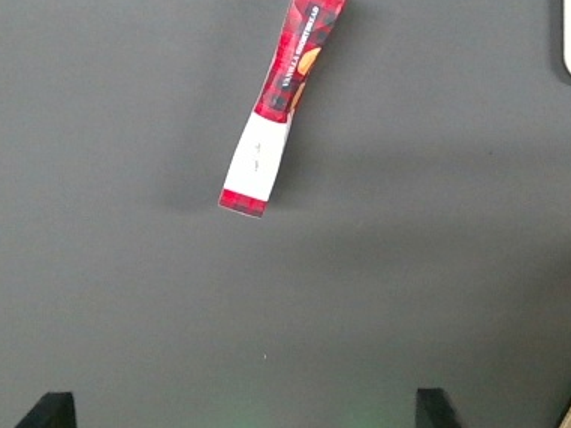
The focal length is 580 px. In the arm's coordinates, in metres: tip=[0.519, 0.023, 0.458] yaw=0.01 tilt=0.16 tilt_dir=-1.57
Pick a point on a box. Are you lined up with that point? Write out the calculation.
Box: pixel (281, 95)
Where the gripper would land: (270, 121)
Offset right in the image ~ 0.011 m
Offset up in the image ~ 0.026 m
Image right, in the arm's axes = (cos(yaw), sin(yaw)) = (cos(0.01), sin(0.01)) = (1.000, 0.010)
Image up, in the arm's axes = (-sin(yaw), cos(yaw)) = (-0.010, 1.000)
Move = offset right * image right + offset up * image up = 0.011 * (1.000, 0.010) + 0.026 * (-0.010, 1.000) = (0.011, 0.026) m
Goal = tip + move = (0.519, 0.023) + (0.011, 0.026) = (0.530, 0.049) m
Distance to move = sqrt(0.011**2 + 0.026**2) = 0.028 m
Lined up (within 0.02 m)? 0.028 >= 0.02, so no
